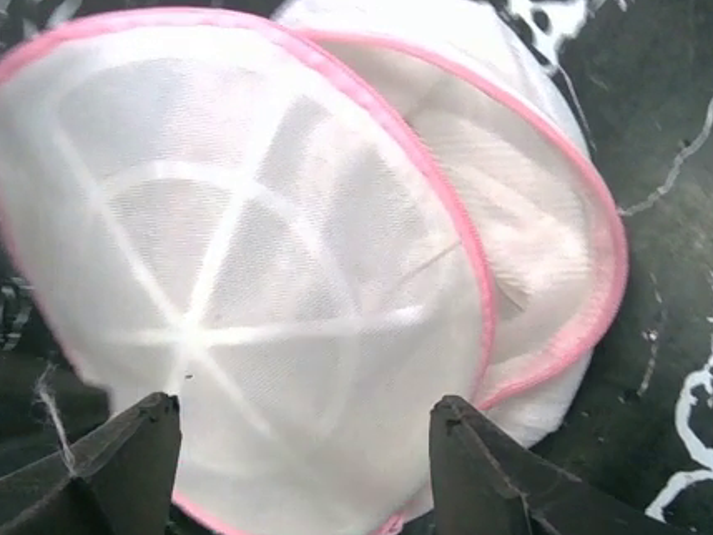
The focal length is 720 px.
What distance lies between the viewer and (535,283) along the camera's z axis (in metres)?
0.204

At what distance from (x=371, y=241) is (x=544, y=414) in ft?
0.255

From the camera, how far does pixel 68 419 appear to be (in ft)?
0.547

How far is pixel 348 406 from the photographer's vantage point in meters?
0.192

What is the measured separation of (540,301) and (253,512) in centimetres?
10.6

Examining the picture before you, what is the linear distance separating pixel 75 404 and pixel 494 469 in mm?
109

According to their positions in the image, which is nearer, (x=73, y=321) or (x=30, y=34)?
(x=73, y=321)

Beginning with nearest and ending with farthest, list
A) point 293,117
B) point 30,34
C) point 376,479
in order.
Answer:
point 293,117 → point 376,479 → point 30,34

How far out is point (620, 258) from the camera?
7.98 inches

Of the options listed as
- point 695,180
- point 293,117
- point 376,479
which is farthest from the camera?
point 695,180

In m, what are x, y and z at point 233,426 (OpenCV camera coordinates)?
(-0.034, 0.044, 0.197)

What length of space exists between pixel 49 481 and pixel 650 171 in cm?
20.0

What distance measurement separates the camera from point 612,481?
0.224 metres

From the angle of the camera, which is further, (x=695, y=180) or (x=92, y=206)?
(x=695, y=180)

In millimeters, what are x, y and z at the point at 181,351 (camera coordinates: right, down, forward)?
(-47, 23, 191)

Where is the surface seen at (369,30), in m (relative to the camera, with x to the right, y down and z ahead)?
(0.003, -0.062, 0.195)

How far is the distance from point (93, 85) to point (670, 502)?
0.202m

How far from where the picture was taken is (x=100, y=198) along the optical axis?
0.617ft

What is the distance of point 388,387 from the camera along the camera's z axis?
19.1cm

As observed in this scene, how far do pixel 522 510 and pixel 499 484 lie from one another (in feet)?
0.033

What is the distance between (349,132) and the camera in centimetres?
17.9

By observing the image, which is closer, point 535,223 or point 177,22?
point 177,22

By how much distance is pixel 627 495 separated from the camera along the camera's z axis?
22.2cm
